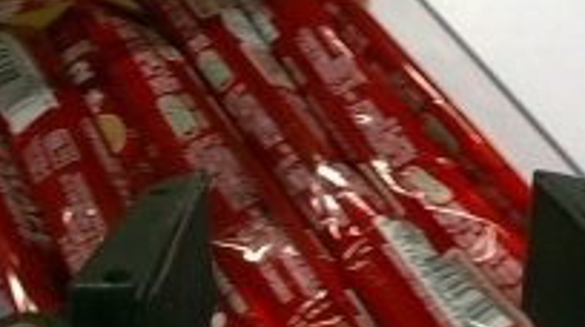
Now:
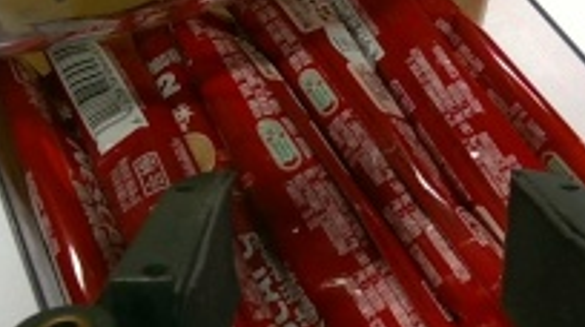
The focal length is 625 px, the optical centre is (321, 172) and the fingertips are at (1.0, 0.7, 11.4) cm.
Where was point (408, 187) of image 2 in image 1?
[297, 149]
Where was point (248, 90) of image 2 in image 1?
[149, 70]
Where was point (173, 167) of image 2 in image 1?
[82, 142]
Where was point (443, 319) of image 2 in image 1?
[325, 260]
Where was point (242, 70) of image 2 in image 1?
[144, 53]
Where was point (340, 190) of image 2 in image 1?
[235, 154]
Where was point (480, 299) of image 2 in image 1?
[356, 240]
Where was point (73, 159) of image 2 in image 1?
out of view
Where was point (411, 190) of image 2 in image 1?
[299, 152]
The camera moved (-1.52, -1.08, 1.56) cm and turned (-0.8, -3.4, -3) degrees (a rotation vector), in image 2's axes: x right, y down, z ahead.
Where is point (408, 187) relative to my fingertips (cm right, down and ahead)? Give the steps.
Match in image 1: (297, 149)
Lens distortion: small
Without the rotation = (297, 149) rotated by (0.8, 3.4, 3) degrees = (336, 140)
Parallax in x = 336 − 408 = -72 px
Pixels from centre = 336 − 321 = 15 px
Depth = (focal length × move right − pixels from centre × move ahead) ÷ parallax = (625 × (-1.52) − 15 × 1.56) ÷ (-72) = (-950 − 23.4) ÷ (-72) = -973.4 ÷ (-72) = 13.5 cm
Right of the camera = (x − centre x) × depth ÷ focal length = (408 − 321) × 13.5 ÷ 625 = 1.9 cm
Down from the camera = (y − centre y) × depth ÷ focal length = (187 − 172) × 13.5 ÷ 625 = 0.3 cm
From the fingertips = (right, down, depth) − fingertips = (1.9, 0.3, 13.5) − (1.0, 0.7, 11.4) = (0.9, -0.4, 2.1) cm
Would closing now pinch that exact spot? no
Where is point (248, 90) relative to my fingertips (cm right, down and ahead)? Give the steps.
Match in image 1: (149, 70)
Lens distortion: small
Without the rotation = (149, 70) rotated by (0.8, 3.4, 3) degrees = (194, 55)
Parallax in x = 194 − 248 = -54 px
Pixels from centre = 194 − 321 = -127 px
Depth = (focal length × move right − pixels from centre × move ahead) ÷ parallax = (625 × (-1.52) − (-127) × 1.56) ÷ (-54) = (-950 − (-198.12)) ÷ (-54) = -751.88 ÷ (-54) = 13.9 cm
Right of the camera = (x − centre x) × depth ÷ focal length = (248 − 321) × 13.9 ÷ 625 = -1.6 cm
Down from the camera = (y − centre y) × depth ÷ focal length = (90 − 172) × 13.9 ÷ 625 = -1.8 cm
From the fingertips = (right, down, depth) − fingertips = (-1.6, -1.8, 13.9) − (1.0, 0.7, 11.4) = (-2.6, -2.5, 2.5) cm
Would closing now pinch that exact spot? no
